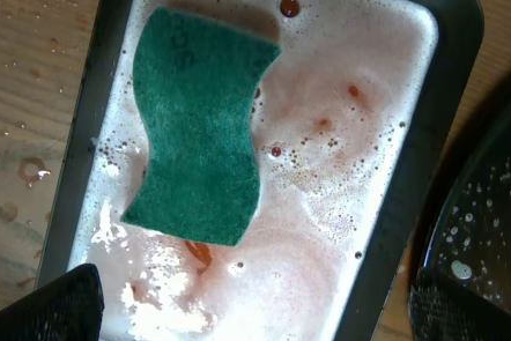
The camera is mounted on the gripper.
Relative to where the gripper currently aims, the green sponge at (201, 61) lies 2.9 cm to the left and 2.8 cm up.
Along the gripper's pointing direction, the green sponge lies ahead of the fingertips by 13.1 cm.
